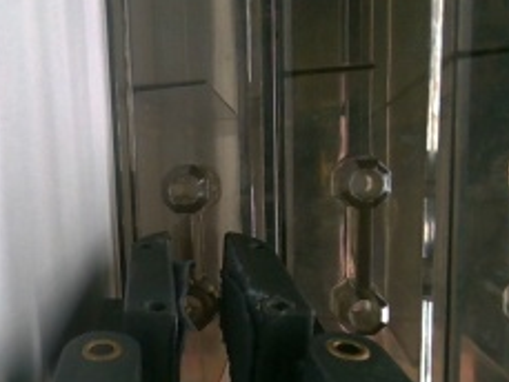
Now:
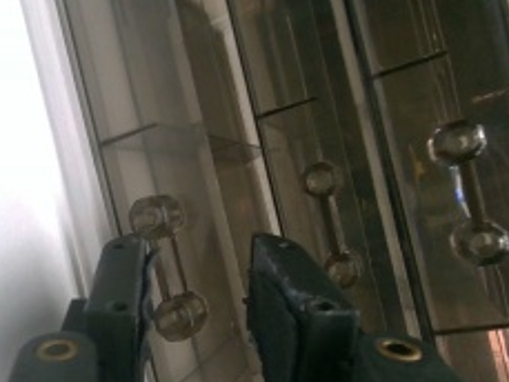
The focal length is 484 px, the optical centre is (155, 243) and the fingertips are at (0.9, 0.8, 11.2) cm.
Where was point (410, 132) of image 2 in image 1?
[499, 139]
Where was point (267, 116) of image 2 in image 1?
[297, 76]
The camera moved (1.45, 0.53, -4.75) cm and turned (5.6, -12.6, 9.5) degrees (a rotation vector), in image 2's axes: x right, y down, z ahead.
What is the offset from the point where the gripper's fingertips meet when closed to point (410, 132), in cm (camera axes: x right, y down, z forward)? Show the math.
In image 1: (499, 139)
Lens distortion: small
With the camera's turn undone = (499, 139) rotated by (-5.6, 12.6, -9.5) degrees = (655, 97)
Disparity in x = 655 − 410 = 245 px
Pixels from centre = 655 − 155 = 500 px
Depth = (focal length × move right − pixels from centre × move ahead) / disparity = (484 × 1.45 − 500 × (-4.75)) / 245 = (701.8 − (-2375)) / 245 = 3076.8 / 245 = 12.6 cm
Right of the camera = (x − centre x) × depth / focal length = (410 − 155) × 12.6 / 484 = 6.6 cm
Down from the camera = (y − centre y) × depth / focal length = (132 − 243) × 12.6 / 484 = -2.9 cm
From the fingertips = (right, down, depth) − fingertips = (6.6, -2.9, 12.6) − (0.9, 0.8, 11.2) = (5.7, -3.7, 1.4) cm
Between the fingers? no
